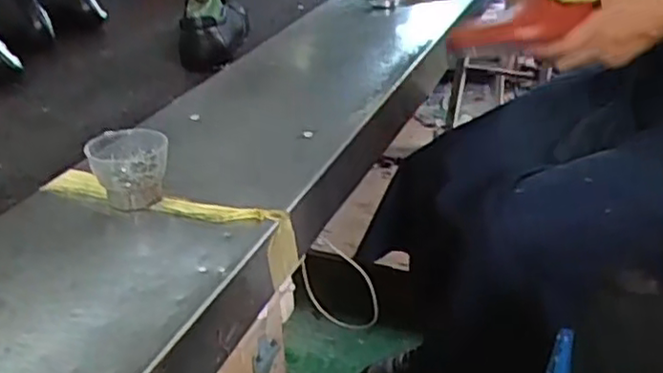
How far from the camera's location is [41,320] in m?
0.445

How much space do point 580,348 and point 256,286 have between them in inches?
12.44

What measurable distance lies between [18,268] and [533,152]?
0.796 meters

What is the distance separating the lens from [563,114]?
3.331ft

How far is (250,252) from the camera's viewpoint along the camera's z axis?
499 millimetres

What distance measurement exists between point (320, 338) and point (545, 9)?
833mm

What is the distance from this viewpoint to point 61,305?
459 mm

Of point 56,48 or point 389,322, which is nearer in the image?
point 56,48

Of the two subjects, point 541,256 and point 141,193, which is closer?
point 141,193

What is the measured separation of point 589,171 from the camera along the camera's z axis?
0.862 m

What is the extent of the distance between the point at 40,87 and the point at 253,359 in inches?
18.82

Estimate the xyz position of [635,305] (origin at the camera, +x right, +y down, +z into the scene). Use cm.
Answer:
(29.4, 11.5, 66.1)

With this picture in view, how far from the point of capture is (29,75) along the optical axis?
0.972 m

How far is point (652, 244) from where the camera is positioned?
2.848 ft

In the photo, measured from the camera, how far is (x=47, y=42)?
103.8cm

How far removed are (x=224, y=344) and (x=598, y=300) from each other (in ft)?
1.268

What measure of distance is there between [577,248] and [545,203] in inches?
3.01

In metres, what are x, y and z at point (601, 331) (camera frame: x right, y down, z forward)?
(0.252, 0.135, 0.638)

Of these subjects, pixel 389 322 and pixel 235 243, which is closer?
pixel 235 243

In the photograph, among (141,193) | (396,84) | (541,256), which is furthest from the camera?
(541,256)

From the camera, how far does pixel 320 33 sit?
95.4cm

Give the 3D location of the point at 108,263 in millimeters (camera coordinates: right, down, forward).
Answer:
(-162, 56, 497)

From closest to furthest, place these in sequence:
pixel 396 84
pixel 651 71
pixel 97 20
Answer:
pixel 396 84, pixel 651 71, pixel 97 20
